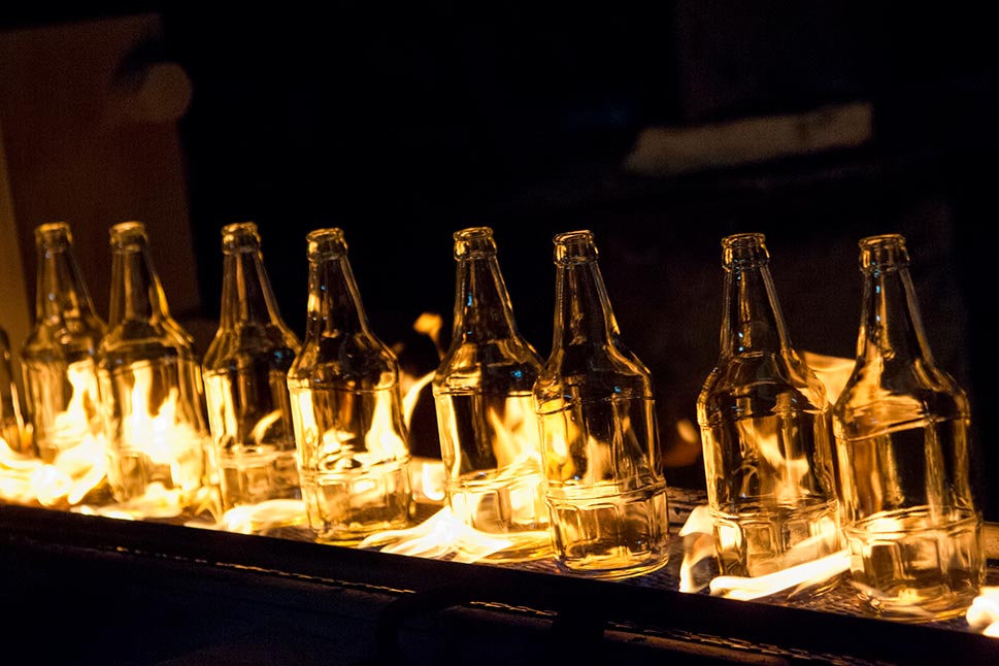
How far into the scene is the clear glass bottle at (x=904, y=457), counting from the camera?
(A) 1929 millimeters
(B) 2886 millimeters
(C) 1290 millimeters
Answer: C
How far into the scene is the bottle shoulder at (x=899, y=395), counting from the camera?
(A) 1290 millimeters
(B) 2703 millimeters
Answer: A
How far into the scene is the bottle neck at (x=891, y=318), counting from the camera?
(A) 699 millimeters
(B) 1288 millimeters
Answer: B
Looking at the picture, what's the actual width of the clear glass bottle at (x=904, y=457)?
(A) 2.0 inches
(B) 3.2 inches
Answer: B
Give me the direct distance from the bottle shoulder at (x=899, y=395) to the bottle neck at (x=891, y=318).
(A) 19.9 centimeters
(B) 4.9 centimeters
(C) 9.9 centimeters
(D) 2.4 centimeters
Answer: B
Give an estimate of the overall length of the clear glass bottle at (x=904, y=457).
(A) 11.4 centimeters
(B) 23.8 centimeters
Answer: B
